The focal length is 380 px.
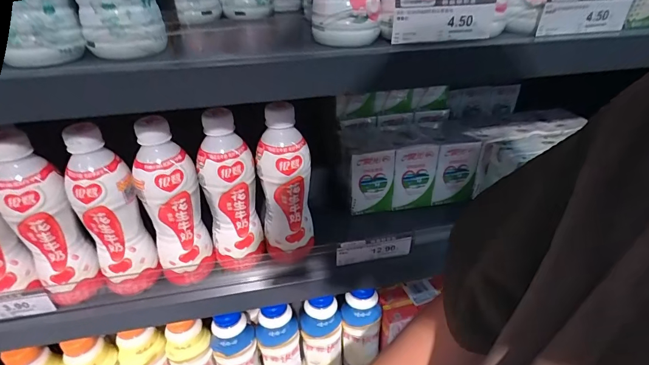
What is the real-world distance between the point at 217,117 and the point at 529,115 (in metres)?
0.51

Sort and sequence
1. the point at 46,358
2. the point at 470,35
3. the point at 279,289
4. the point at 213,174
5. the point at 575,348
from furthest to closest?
the point at 46,358
the point at 279,289
the point at 213,174
the point at 470,35
the point at 575,348

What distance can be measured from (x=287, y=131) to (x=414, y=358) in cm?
27.5

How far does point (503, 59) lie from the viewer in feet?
1.29

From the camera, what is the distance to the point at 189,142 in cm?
41.6

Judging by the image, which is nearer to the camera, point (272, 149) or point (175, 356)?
point (272, 149)

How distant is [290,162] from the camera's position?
42.5 cm

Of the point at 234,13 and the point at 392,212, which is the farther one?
the point at 392,212

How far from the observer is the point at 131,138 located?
1.288ft

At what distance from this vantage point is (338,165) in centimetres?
64.7

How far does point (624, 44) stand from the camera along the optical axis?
1.352 feet

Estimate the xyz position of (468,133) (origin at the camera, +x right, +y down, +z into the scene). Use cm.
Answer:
(22.2, -7.5, 59.0)

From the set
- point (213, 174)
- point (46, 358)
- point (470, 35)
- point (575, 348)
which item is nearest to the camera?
point (575, 348)

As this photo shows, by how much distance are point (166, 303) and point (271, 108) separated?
0.908ft

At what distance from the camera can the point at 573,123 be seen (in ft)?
2.00

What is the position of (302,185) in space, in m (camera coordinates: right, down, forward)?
(-0.026, 0.003, 0.453)

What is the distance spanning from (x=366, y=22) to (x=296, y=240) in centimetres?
26.8

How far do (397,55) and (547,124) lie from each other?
386 mm

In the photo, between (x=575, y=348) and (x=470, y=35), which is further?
(x=470, y=35)

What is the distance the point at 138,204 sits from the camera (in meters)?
0.43

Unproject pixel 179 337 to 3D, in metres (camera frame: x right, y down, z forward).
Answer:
(-0.213, 0.228, 0.563)

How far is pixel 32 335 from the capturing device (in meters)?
0.45

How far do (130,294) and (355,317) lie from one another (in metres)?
0.33
